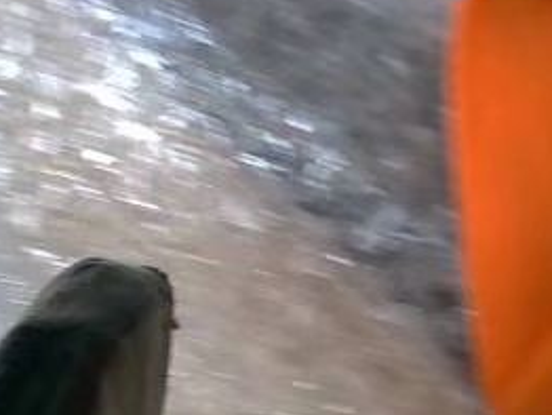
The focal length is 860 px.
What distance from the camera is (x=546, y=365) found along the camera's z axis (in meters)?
0.10

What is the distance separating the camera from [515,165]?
0.11 metres

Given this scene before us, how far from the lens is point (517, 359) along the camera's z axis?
10.6 centimetres

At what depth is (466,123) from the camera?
11.6cm

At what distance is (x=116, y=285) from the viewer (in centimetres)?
8.9

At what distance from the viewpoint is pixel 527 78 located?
11.5cm

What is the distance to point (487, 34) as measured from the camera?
0.12 m

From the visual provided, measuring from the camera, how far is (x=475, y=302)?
0.357ft

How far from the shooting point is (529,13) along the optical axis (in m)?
0.12

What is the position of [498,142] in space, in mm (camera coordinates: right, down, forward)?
(30, -9, 113)
